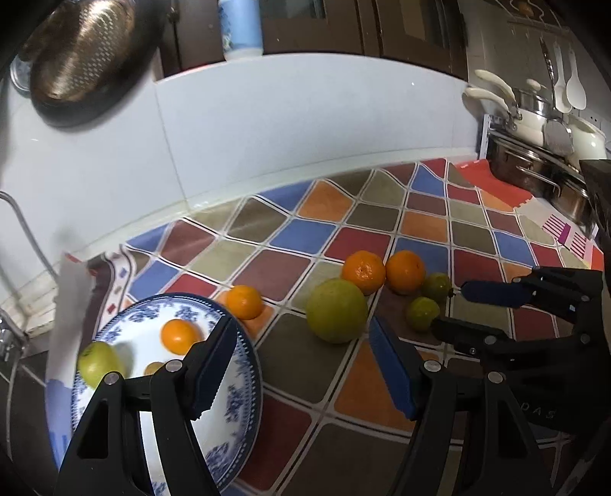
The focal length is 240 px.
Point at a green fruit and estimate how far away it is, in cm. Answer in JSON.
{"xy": [336, 307], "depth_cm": 16.5}
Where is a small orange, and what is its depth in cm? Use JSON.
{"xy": [363, 267], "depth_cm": 20.4}
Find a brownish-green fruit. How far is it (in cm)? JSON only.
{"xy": [421, 312], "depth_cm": 17.0}
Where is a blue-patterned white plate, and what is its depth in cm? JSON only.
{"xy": [225, 431], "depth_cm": 12.3}
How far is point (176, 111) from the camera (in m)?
0.236
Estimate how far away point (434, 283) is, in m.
0.192
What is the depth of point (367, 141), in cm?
37.2
